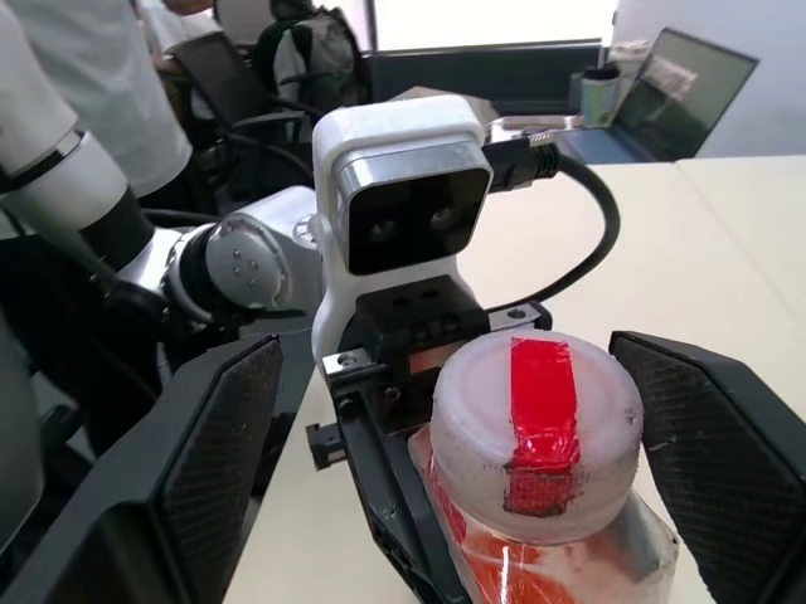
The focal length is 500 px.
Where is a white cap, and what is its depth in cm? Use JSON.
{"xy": [474, 439], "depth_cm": 8.6}
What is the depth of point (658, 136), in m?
0.934
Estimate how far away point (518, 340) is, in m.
0.102
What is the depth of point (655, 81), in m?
0.971
